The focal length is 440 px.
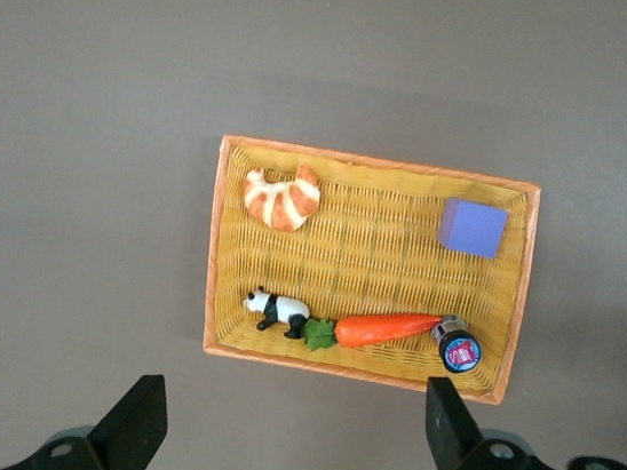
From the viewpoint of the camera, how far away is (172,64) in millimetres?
611

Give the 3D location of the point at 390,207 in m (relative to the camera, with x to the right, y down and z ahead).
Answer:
(0.105, -0.037, 0.602)

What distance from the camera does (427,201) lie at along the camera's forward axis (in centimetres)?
59.7

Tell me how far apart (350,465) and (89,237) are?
0.512 m

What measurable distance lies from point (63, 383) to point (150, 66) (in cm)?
49.1

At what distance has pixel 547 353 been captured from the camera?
24.01 inches

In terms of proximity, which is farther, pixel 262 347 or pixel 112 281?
pixel 112 281

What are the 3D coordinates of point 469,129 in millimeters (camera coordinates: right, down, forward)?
(208, -140, 585)

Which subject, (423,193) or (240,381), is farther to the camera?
(240,381)

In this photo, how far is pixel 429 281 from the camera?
607 mm

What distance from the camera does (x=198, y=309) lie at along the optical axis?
2.127 ft

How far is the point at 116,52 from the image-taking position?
61.6 centimetres

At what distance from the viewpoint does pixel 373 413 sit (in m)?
0.643

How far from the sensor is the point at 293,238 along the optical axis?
0.618 metres

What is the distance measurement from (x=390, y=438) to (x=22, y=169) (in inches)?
26.16

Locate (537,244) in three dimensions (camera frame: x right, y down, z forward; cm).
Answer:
(30.5, 1.2, 59.4)

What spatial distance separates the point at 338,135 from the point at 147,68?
0.919 feet

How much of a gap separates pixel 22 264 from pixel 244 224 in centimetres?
34.7

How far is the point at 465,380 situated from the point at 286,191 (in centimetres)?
34.0

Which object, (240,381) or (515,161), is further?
(240,381)

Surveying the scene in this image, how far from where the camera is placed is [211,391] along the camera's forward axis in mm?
662
